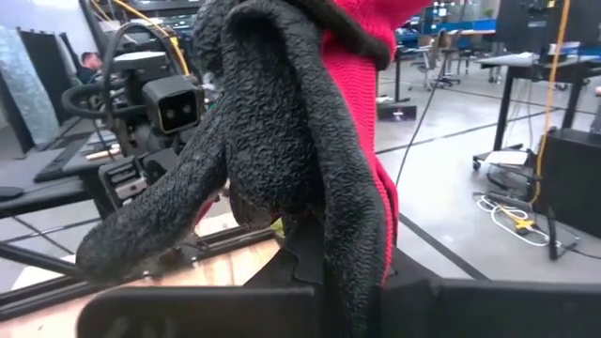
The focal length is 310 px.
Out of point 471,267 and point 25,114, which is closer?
point 471,267

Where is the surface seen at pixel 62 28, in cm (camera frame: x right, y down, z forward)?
(-370.2, -223.8, 473.4)

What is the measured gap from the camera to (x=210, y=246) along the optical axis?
2.501 feet

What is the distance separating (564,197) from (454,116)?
2681 millimetres

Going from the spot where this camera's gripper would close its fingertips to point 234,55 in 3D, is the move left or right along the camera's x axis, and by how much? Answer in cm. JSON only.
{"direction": "left", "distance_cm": 2.8}

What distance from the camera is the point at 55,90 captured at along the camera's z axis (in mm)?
4760

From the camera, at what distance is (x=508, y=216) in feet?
7.08

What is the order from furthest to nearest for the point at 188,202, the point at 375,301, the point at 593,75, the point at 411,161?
the point at 411,161, the point at 593,75, the point at 188,202, the point at 375,301

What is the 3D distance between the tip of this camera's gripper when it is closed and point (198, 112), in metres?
0.27

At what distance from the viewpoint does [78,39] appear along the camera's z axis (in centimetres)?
489.2

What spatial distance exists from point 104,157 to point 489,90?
6.21 m

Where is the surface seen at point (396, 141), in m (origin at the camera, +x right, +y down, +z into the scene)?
(1.232, -0.365, 3.769)

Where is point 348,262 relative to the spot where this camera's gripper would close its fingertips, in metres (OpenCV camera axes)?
(0.001, 0.003, -0.039)

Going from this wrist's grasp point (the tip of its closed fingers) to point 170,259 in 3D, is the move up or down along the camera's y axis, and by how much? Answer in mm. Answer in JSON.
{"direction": "down", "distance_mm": 193}

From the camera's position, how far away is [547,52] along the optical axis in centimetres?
211.2

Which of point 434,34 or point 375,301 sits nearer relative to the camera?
point 375,301

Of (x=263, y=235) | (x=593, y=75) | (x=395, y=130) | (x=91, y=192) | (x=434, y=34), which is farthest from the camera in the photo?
(x=434, y=34)

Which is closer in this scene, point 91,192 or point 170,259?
point 170,259

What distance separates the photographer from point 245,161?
0.08 m

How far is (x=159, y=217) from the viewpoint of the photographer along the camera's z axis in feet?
0.29

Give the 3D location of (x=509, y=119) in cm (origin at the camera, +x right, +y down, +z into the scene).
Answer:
(254.5, -61.2, 361.1)

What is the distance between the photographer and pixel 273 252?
2.453ft

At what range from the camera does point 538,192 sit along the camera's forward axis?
81.87 inches

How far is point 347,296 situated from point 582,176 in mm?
2455

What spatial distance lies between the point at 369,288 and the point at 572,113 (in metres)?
2.83

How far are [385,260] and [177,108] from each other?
0.30 meters

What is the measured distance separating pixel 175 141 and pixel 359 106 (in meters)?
0.28
